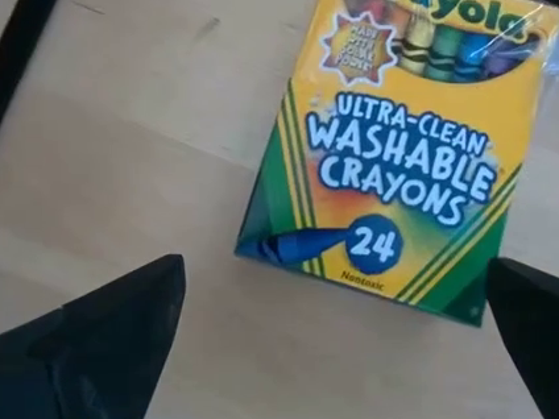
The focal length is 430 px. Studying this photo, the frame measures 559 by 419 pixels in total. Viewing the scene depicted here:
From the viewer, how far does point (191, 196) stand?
14.6cm

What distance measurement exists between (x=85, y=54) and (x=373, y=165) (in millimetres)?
107

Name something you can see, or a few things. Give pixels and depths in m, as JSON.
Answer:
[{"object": "yellow-green crayon box", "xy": [404, 145], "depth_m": 0.118}]

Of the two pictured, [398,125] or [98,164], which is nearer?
[398,125]

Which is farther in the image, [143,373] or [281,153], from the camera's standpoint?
[281,153]

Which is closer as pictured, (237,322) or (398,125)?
(398,125)

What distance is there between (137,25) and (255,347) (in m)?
0.118

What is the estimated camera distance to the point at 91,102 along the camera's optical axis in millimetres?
148

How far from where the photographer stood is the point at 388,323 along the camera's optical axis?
14.4 cm

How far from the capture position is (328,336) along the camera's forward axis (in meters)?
0.143

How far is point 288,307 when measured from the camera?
143 millimetres

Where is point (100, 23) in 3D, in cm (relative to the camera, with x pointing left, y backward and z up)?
(6.3, -15.1, 6.5)

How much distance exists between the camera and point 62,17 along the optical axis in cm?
15.1

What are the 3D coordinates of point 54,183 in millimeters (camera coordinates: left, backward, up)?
(75, -145, 9)

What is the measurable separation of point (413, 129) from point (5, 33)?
0.141m

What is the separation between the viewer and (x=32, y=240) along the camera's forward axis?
5.65 inches

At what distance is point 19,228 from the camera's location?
14.4 centimetres
